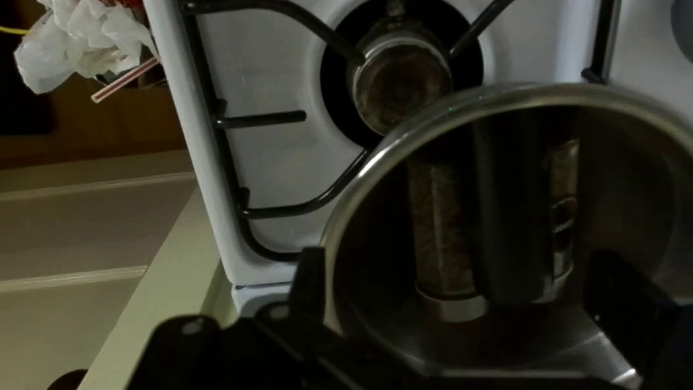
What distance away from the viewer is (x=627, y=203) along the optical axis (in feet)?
0.744

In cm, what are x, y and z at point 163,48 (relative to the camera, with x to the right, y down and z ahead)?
(-9.8, -7.9, 26.9)

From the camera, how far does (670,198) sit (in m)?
0.203

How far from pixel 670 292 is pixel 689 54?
0.417 ft

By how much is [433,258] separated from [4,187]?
4.531 ft

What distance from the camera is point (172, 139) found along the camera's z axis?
4.322 feet

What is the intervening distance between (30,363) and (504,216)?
74.2 centimetres

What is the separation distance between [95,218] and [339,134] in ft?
3.051

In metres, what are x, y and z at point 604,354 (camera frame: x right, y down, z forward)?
(0.129, 0.080, 0.236)

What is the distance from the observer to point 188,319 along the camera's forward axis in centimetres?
10.9

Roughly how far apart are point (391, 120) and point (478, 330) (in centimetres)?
13.0

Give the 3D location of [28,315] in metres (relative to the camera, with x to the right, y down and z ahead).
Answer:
(-0.514, 0.196, 0.798)

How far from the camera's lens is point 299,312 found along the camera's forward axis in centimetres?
11.7

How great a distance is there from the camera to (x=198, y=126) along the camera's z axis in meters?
0.293

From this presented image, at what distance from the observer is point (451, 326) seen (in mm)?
260

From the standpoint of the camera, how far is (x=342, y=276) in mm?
227

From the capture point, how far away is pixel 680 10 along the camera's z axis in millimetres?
244

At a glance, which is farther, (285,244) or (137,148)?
(137,148)

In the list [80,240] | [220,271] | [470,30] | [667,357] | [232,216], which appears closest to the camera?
[667,357]

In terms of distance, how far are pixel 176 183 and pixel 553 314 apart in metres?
1.033

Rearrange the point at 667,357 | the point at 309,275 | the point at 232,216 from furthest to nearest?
the point at 232,216 > the point at 309,275 > the point at 667,357

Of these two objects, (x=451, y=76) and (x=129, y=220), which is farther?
(x=129, y=220)

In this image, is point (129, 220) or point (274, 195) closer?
point (274, 195)
